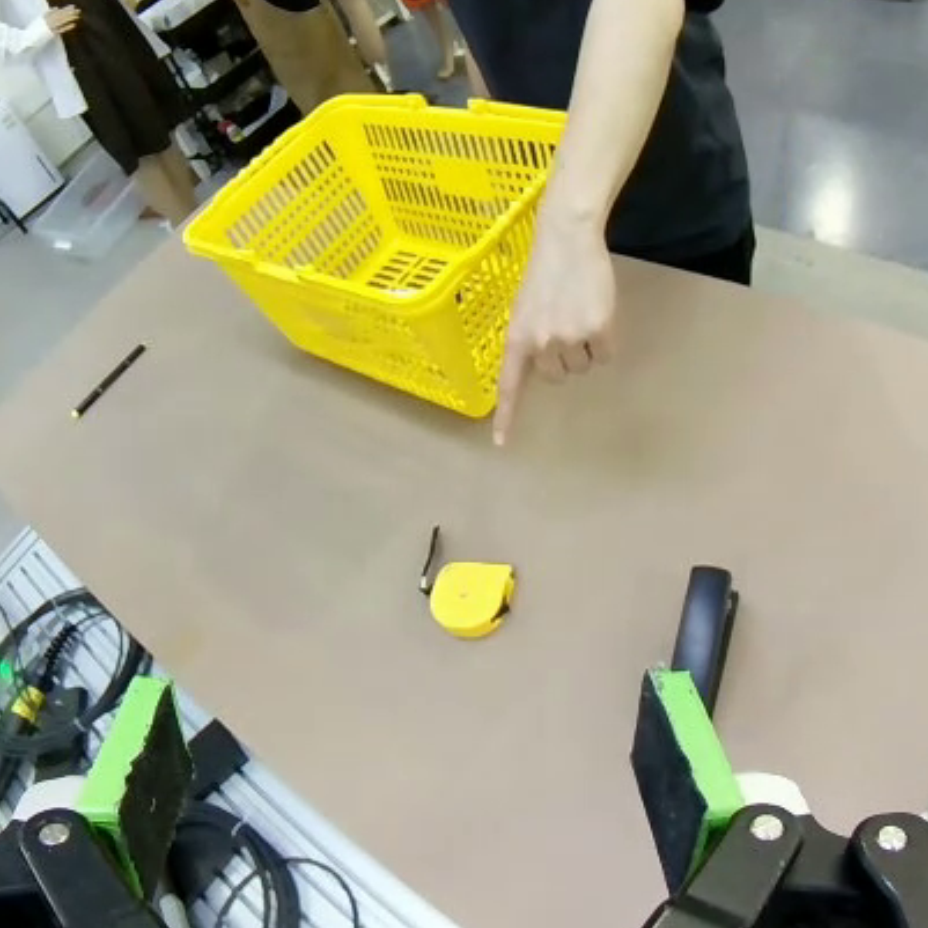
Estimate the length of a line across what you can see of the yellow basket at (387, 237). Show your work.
Real size ≈ 28.8 cm
Opposite edges: (328, 360), (394, 95)
Size in the image = √((394 - 328)² + (360 - 95)²) = 273 px
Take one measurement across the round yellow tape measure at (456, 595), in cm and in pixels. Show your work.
Real size ≈ 5.6 cm
Opposite edges: (440, 626), (474, 563)
Size in the image = √((474 - 440)² + (626 - 563)²) = 72 px
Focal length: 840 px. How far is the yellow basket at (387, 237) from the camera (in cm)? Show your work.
Distance = focal length × real size / size in the image = 840 × 28.8 / 273 = 88.6 cm
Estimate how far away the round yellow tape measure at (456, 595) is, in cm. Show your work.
Distance = focal length × real size / size in the image = 840 × 5.6 / 72 = 65.3 cm
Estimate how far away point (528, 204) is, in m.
0.647
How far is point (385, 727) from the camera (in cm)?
61.3
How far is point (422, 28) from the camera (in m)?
3.498
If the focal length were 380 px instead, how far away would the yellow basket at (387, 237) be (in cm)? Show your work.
Distance = focal length × real size / size in the image = 380 × 28.8 / 273 = 40.1 cm
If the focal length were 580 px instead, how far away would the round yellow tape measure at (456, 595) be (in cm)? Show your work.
Distance = focal length × real size / size in the image = 580 × 5.6 / 72 = 45.1 cm
